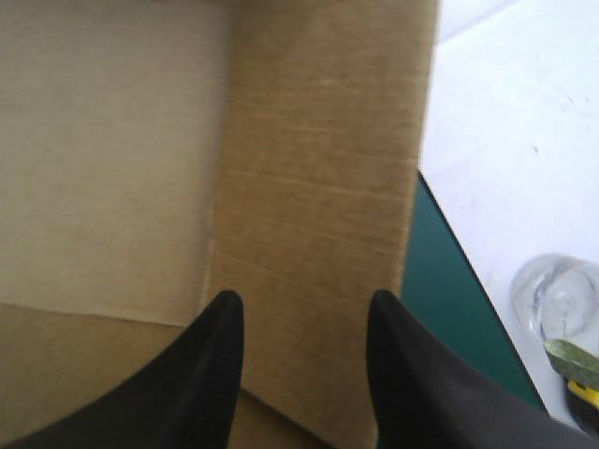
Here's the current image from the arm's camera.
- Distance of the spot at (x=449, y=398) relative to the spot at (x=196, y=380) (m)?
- 0.041 metres
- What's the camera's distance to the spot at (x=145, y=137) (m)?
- 0.256 metres
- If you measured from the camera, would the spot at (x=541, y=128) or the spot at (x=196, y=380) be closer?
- the spot at (x=196, y=380)
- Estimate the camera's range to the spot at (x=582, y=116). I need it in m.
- 0.315 metres
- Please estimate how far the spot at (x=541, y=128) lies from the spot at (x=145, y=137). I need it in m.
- 0.253 metres
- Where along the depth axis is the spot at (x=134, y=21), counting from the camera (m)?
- 0.253 metres
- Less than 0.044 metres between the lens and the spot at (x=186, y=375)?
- no
